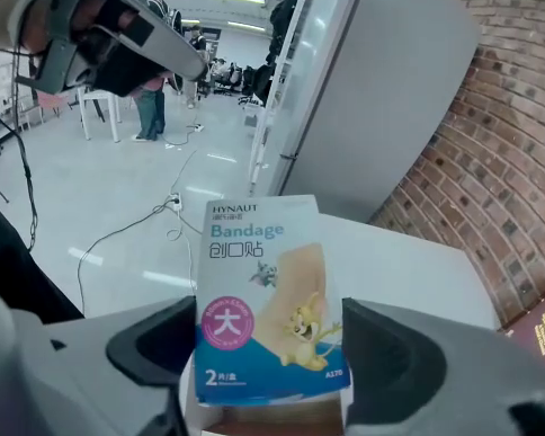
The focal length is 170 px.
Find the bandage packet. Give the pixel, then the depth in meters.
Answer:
(268, 301), 0.083 meters

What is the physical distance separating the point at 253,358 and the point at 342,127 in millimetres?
591

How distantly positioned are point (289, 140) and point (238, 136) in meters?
1.968

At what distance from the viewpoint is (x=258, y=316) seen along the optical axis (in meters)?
0.079

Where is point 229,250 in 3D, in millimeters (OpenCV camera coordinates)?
(-25, 19, 96)

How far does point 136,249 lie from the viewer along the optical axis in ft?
2.726

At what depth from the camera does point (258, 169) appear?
1130mm

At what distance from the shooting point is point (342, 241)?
246 mm

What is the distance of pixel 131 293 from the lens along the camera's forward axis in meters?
0.671

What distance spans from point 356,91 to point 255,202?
52.9 centimetres

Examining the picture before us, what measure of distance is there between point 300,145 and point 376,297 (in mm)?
475

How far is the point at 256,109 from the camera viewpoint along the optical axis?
2221mm

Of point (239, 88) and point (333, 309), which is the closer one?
point (333, 309)

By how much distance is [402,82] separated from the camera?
364 millimetres

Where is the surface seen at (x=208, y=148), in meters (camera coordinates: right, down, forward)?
(-0.732, -0.808, 1.807)

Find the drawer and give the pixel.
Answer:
(270, 419)

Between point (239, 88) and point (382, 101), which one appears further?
point (239, 88)

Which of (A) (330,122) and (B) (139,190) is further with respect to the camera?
(B) (139,190)

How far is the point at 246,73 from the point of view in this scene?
4217 millimetres
